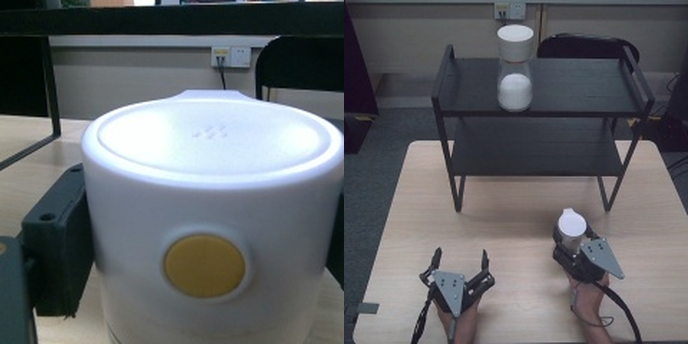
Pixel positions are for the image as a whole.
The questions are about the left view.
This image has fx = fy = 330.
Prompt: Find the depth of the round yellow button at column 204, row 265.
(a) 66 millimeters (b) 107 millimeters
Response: (a)

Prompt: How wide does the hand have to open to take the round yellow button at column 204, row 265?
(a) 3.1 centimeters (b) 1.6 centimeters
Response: (b)

